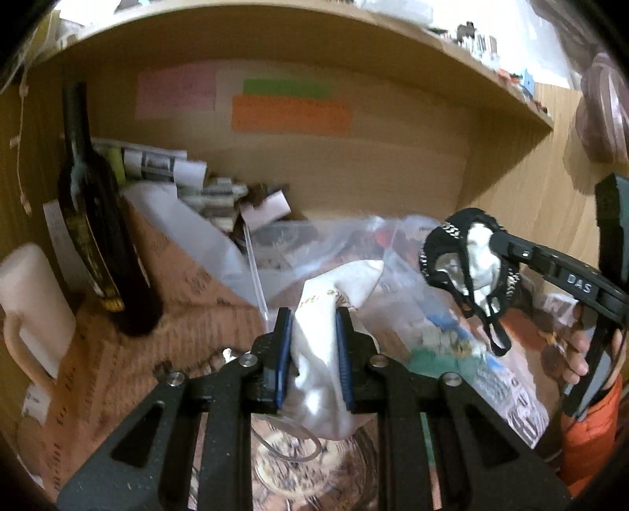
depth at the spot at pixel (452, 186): 50.4 cm
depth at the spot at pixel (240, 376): 6.9 cm
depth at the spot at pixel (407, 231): 37.4 cm
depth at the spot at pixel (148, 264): 24.6 cm
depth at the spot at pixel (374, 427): 17.0 cm
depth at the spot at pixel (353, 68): 31.9 cm
